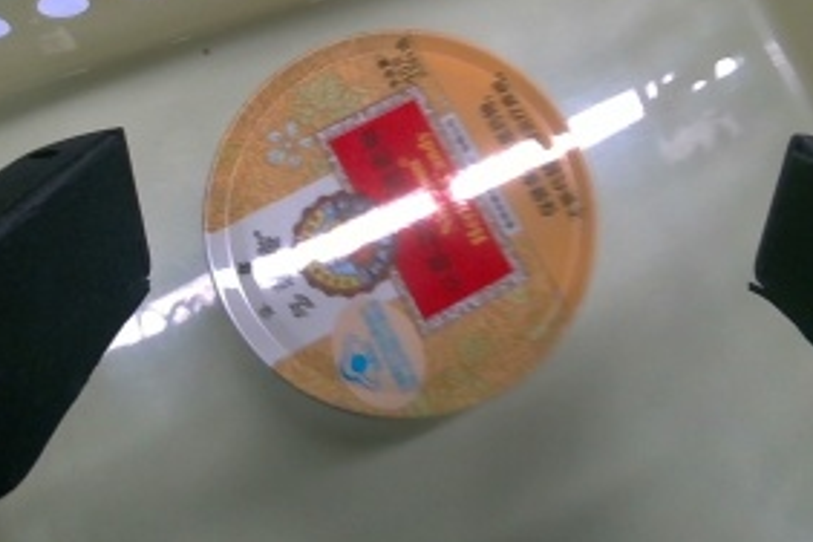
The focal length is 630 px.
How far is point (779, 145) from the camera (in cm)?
14.2
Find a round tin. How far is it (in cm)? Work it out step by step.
Position in the image: (399, 194)
Edges: (206, 224), (592, 224)
Size in pixels = 592 - 206 = 386 px
Actual size ~ 6.8 cm
Depth = focal length * actual size / size in pixels = 630 * 6.8 / 386 = 11.1 cm
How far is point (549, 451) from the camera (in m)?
0.13
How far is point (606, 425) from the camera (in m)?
0.13
